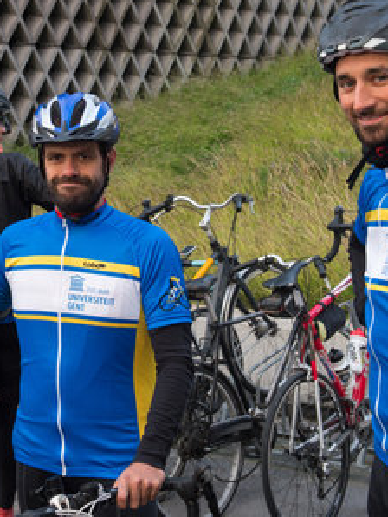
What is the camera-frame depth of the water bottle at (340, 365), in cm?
485.2
